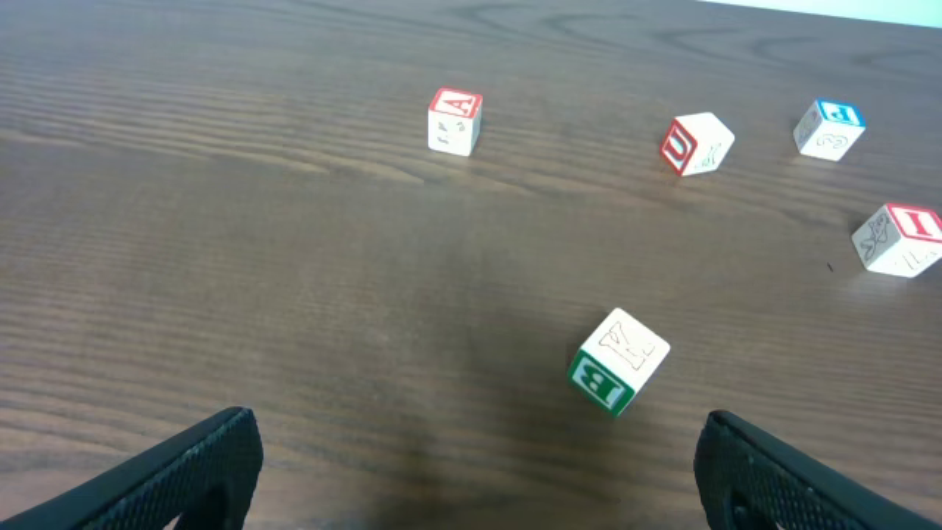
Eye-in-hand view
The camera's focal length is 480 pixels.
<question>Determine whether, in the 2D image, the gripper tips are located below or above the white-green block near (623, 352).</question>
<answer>Below</answer>
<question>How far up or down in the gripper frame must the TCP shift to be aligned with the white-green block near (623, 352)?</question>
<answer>Down by 5.2 centimetres</answer>
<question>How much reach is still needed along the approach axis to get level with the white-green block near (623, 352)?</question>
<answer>9.8 centimetres</answer>
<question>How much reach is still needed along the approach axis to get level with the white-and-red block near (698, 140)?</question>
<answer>24.4 centimetres</answer>
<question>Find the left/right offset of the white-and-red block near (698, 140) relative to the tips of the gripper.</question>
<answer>Right by 14.6 centimetres</answer>
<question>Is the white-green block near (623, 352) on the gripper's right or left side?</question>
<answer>Right</answer>
